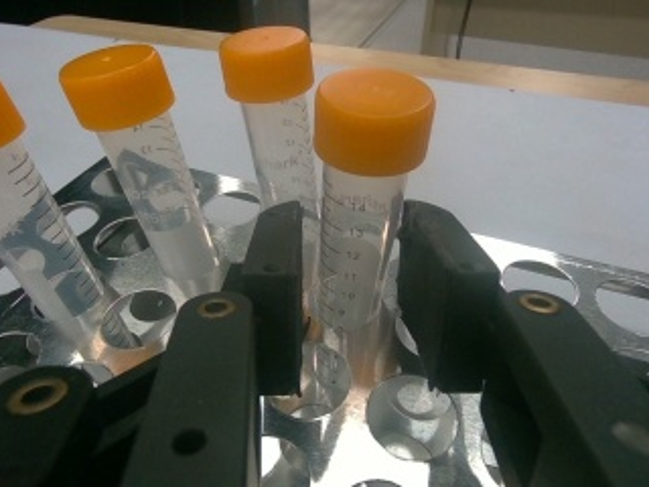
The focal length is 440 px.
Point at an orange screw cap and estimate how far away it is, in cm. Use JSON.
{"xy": [116, 84], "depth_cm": 8.5}
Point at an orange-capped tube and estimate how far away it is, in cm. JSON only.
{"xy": [372, 102], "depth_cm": 6.4}
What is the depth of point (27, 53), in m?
0.448
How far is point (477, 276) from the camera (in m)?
0.074
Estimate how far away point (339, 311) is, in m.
0.094
